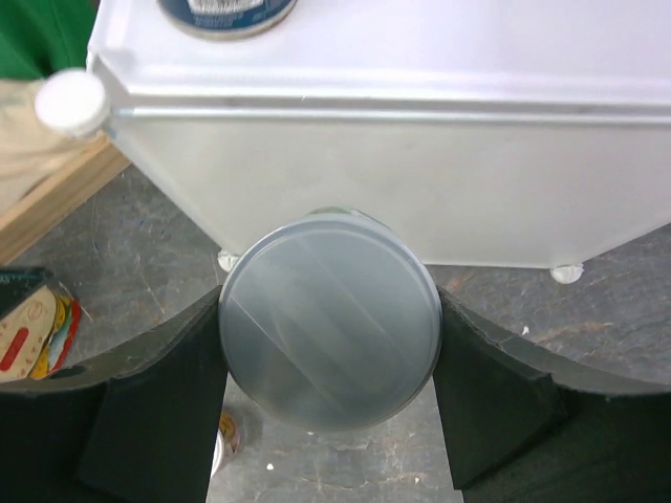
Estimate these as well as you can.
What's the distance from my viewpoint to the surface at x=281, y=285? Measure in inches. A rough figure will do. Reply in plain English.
I'd estimate 5in.

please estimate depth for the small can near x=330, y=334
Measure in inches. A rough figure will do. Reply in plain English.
5in from the camera.

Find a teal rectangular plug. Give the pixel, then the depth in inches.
I can't tell, because I don't see any teal rectangular plug.

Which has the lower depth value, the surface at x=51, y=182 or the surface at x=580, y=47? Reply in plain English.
That's the surface at x=580, y=47.

